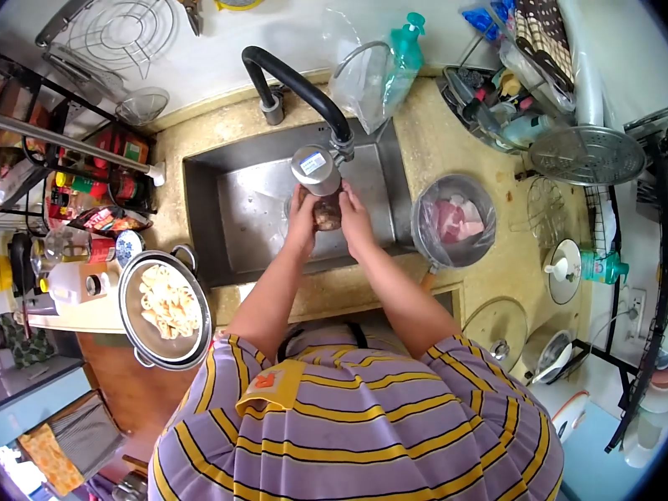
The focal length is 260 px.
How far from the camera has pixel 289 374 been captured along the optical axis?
0.880ft

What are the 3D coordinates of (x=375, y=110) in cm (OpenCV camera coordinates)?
(8.5, -27.4, 45.2)

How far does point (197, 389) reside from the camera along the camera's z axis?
0.252 metres

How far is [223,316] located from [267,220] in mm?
355

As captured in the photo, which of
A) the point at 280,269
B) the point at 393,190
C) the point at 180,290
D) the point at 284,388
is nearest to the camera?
the point at 284,388

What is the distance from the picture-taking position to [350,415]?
0.212 m

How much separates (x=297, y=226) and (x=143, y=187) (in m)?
0.458

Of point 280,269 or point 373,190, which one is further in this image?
point 373,190

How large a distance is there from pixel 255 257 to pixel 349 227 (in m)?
0.471

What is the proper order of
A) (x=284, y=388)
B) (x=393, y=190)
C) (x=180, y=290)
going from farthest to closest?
(x=393, y=190)
(x=180, y=290)
(x=284, y=388)

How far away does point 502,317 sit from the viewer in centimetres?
60.8

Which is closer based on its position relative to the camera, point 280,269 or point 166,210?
point 280,269

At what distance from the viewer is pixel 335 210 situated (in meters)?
0.517

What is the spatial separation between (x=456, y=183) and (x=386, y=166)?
10.78 inches

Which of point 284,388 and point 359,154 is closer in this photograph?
point 284,388

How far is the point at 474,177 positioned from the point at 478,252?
0.200 metres

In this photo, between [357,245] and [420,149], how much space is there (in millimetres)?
310

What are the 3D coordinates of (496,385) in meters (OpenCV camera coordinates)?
(0.192, 0.160, 0.229)

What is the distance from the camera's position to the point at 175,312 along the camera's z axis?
1.743ft

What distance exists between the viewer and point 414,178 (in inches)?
22.70

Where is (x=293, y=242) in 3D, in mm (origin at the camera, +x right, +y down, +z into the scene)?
(-76, -14, 482)

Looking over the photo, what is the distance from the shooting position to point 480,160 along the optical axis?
588 millimetres

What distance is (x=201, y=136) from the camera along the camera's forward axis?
0.565 meters
